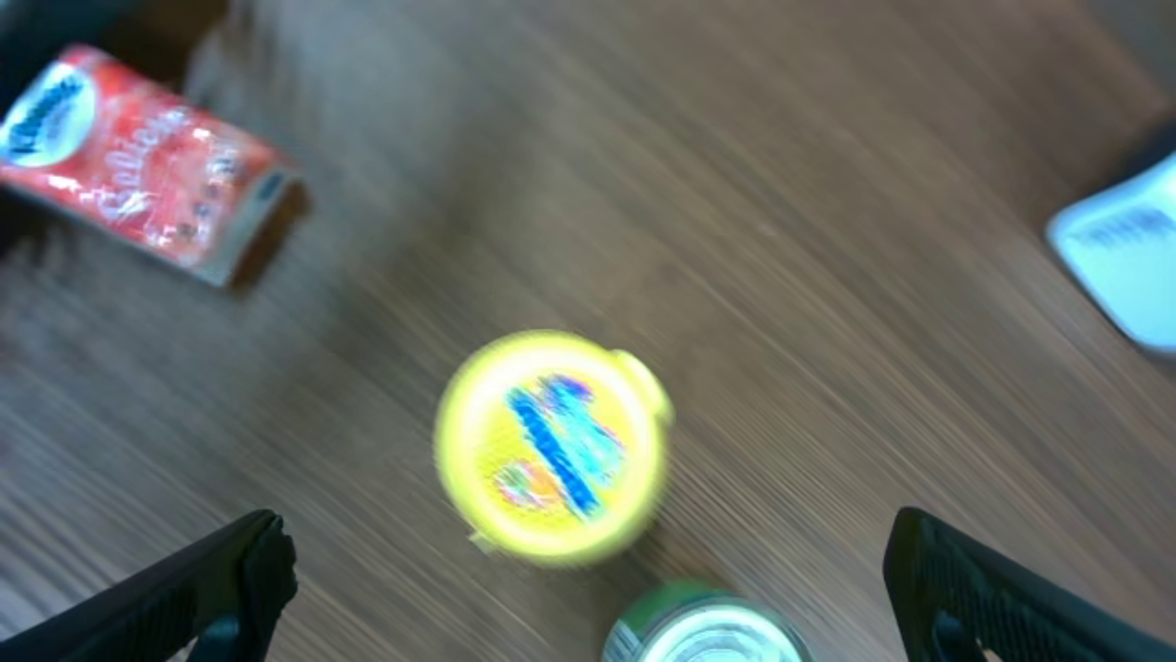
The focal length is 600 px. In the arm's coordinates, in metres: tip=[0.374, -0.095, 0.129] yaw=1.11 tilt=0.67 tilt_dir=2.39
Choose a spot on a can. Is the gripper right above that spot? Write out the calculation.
Can: at (557, 412)
Spot straight below the gripper: (541, 510)
Error right in the picture ≈ 0.003 m
Error up in the picture ≈ 0.023 m
Picture right, in the arm's axes = (cos(yaw), sin(yaw)) = (cos(1.11), sin(1.11)) = (0.445, 0.896)
Picture up, in the arm's axes = (-sin(yaw), cos(yaw)) = (-0.896, 0.445)
Move = error right × picture right + error up × picture up = 0.003 × (0.445, 0.896) + 0.023 × (-0.896, 0.445) = (-0.019, 0.013) m
New position = tip + move = (0.374, -0.095) + (-0.019, 0.013) = (0.355, -0.082) m
Distance to move = √((-0.019)² + 0.013²) = 0.023 m
Lined up (within 0.02 m)? 0.023 ≥ 0.02, so no
